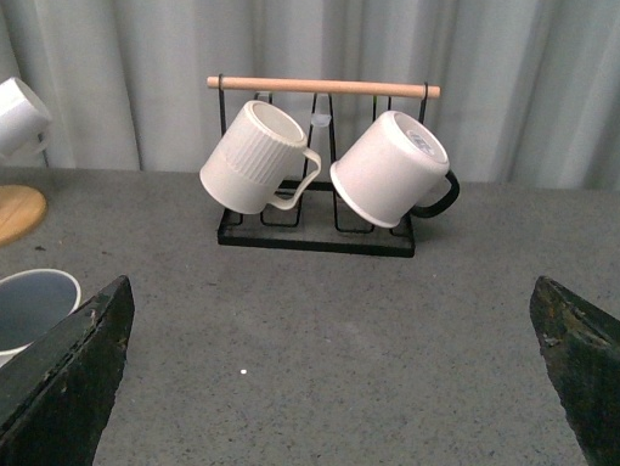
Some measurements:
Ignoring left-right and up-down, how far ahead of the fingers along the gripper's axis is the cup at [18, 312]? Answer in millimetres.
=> 198 millimetres.
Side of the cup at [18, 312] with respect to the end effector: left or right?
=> Left.
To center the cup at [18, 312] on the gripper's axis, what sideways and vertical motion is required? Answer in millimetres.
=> Left 216 millimetres, then down 209 millimetres.
